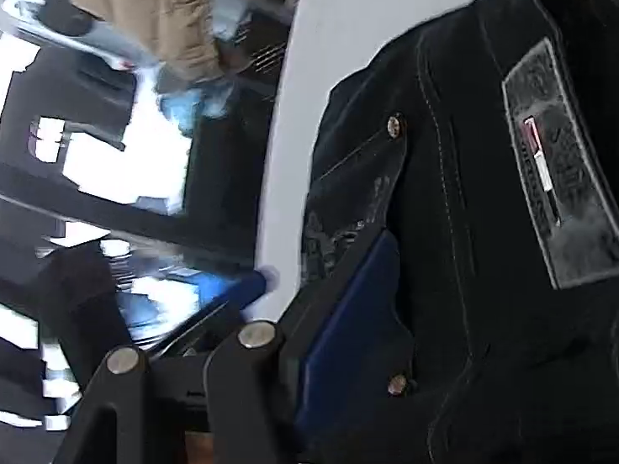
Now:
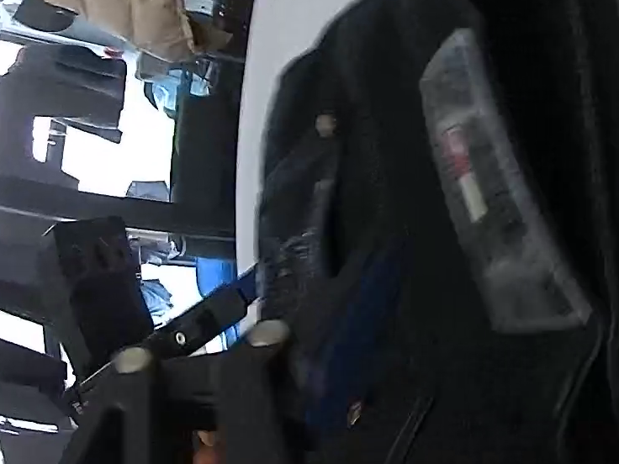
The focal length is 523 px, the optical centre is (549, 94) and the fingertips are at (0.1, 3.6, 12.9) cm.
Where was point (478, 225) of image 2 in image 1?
[548, 194]
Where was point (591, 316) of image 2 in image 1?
out of view
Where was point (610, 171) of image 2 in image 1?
out of view
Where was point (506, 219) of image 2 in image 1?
[571, 190]
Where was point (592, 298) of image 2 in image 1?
out of view
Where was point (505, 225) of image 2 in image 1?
[570, 194]
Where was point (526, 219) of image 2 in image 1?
[589, 187]
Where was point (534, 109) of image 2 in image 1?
[594, 109]
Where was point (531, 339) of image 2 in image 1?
[585, 289]
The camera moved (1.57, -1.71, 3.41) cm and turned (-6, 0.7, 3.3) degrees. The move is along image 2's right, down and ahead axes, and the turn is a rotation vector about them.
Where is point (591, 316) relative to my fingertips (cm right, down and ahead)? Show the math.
Match in image 1: out of view, so can't triangulate
Depth ≈ 11.6 cm
Right of the camera ≈ 1.0 cm
Down from the camera ≈ 5.3 cm
Offset = (right, down, depth) - fingertips = (1.0, 5.3, 11.6) - (0.1, 3.6, 12.9) = (0.9, 1.7, -1.3) cm
Would closing now pinch that exact spot? maybe
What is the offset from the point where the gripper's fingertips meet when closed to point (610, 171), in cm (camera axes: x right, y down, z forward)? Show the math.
Match in image 1: out of view, so can't triangulate
Depth ≈ 13.4 cm
Right of the camera = (x - centre x) * depth / focal length = (610 - 549) * 13.4 / 523 = 1.6 cm
Down from the camera = (y - centre y) * depth / focal length = (171 - 94) * 13.4 / 523 = 2.0 cm
Offset = (right, down, depth) - fingertips = (1.6, 2.0, 13.4) - (0.1, 3.6, 12.9) = (1.5, -1.6, 0.5) cm
Would closing now pinch that exact spot? maybe
